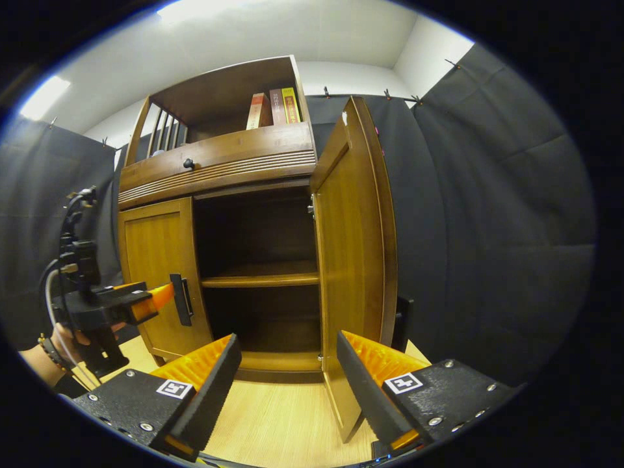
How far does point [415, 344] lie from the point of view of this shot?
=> Close to 0.964 metres.
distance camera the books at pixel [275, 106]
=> Looks like 0.592 metres.
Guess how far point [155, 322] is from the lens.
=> I'd say 0.435 metres.
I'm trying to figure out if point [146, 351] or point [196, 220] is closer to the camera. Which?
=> I'd say point [196, 220].
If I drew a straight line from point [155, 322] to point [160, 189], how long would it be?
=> Roughly 0.444 metres.
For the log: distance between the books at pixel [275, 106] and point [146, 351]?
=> I'd say 1.240 metres.
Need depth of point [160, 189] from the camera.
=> It's 0.433 metres away.
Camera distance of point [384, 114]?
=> About 1.001 metres.
